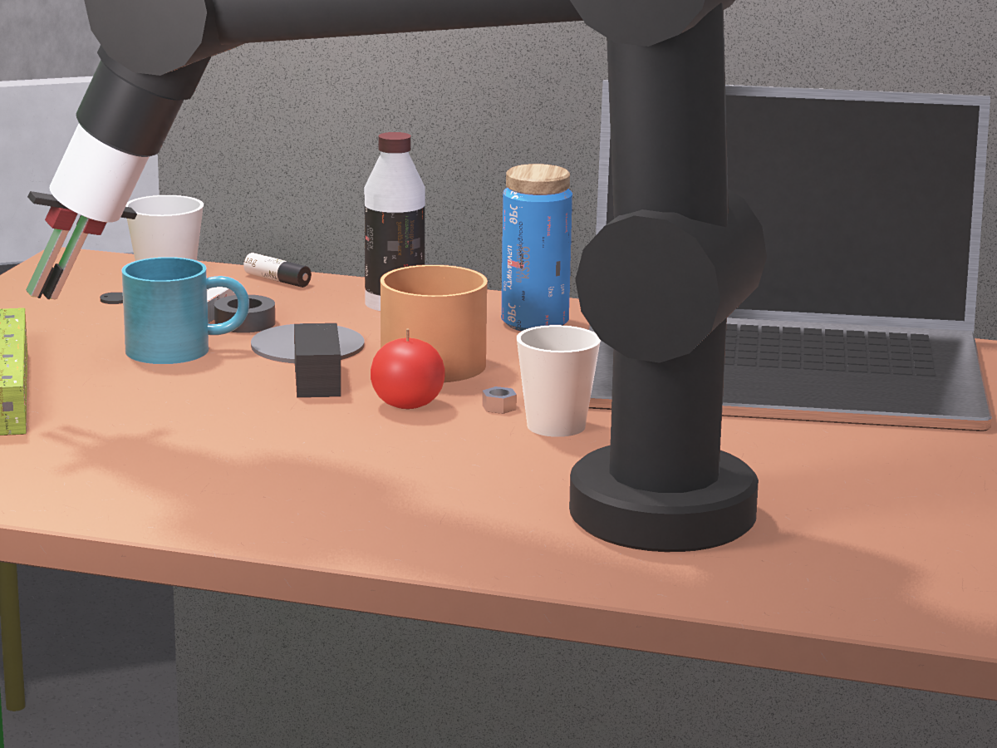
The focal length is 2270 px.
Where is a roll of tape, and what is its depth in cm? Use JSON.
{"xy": [255, 315], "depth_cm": 205.5}
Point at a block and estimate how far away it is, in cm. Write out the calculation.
Pixel: (317, 360)
Endpoints: (295, 360), (340, 359)
Size in pixels = sqrt((340 - 295)^2 + (360 - 359)^2) = 45 px
Physical size ≈ 3.7 cm
Depth = focal length * physical size / size in pixels = 2270 * 3.7 / 45 = 186.6 cm
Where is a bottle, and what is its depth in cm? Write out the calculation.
Pixel: (392, 214)
Endpoints: (365, 221), (424, 221)
Size in pixels = 424 - 365 = 59 px
Physical size ≈ 5.5 cm
Depth = focal length * physical size / size in pixels = 2270 * 5.5 / 59 = 211.6 cm
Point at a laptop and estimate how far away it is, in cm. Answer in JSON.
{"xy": [850, 257], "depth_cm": 205.8}
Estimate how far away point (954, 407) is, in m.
1.865
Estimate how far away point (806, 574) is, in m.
1.579
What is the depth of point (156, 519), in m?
1.652
